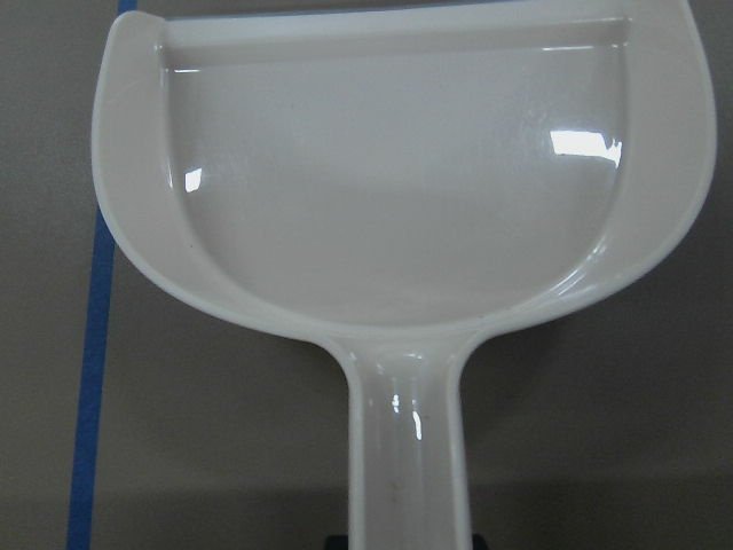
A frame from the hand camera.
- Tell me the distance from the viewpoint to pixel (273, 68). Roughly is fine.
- 25 cm.
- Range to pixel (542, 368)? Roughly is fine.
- 23 cm.
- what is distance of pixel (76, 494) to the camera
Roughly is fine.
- 23 cm.
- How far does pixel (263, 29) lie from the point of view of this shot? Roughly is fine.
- 25 cm.
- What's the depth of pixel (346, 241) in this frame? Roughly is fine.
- 23 cm.
